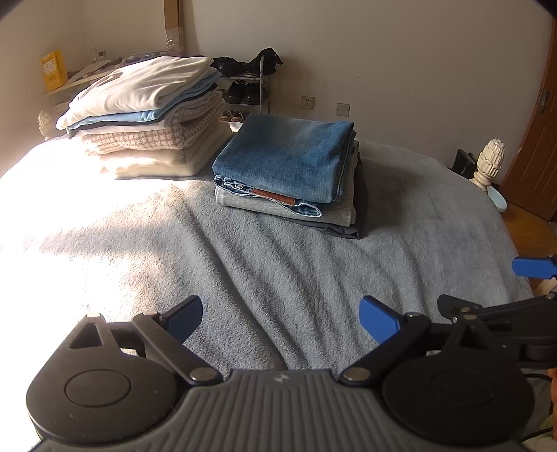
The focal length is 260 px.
Q1. what is distance of the spot at (323, 40) to the camera
No need to be exact.
A1. 1095 mm

Q2. what is distance of the spot at (188, 51) to the camera
No need to be exact.
A2. 1210 mm

Q3. what is distance of the spot at (447, 66) to the camera
No need to be exact.
A3. 1011 mm

Q4. what is distance of the spot at (234, 293) to the camera
No need to be exact.
A4. 315 mm

Q5. what is distance of the spot at (173, 283) to the camera
No need to be exact.
A5. 317 mm

Q6. what is distance of the spot at (179, 68) to the camera
No need to be exact.
A6. 369 mm

Q7. i need the depth for the spot at (440, 148)
No need to be exact.
A7. 1385 mm

Q8. Estimate how far the spot at (323, 40) lies from the spot at (188, 51) in the physical scene. No need to be exact.
A8. 810 mm

